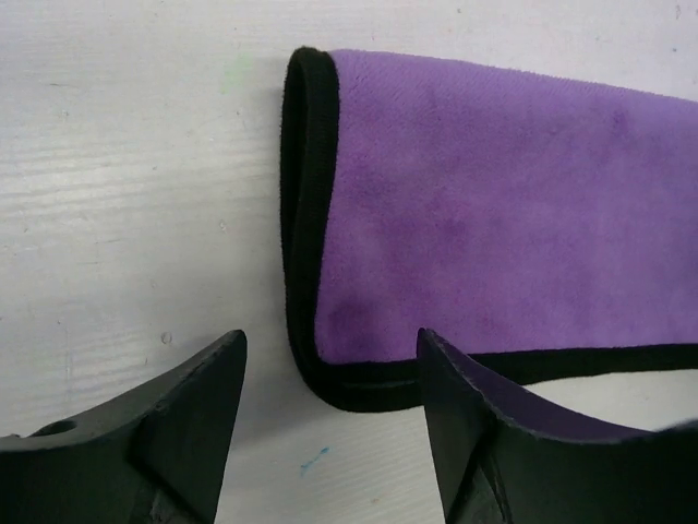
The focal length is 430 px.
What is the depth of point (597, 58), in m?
0.21
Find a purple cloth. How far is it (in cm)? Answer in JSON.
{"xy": [515, 210], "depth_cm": 19.6}
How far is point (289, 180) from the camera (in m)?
0.16
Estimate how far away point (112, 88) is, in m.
0.15
